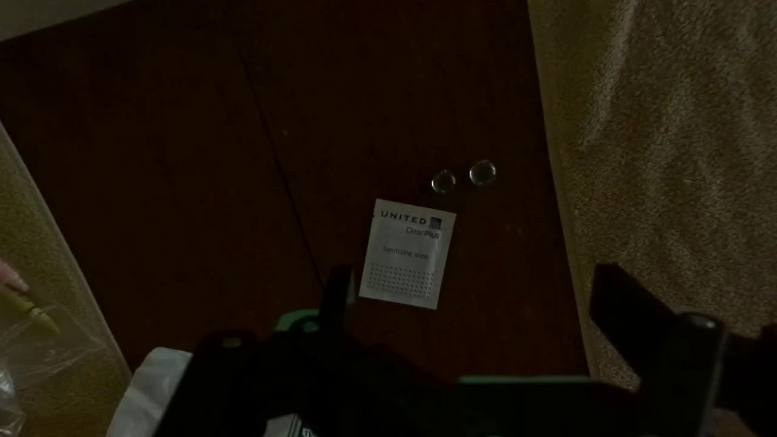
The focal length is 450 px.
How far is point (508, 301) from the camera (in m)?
0.36
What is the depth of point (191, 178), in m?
0.34
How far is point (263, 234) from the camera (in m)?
0.35
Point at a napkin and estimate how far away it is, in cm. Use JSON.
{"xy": [150, 389], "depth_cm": 34.4}
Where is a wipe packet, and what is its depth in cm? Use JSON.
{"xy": [407, 254], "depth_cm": 35.6}
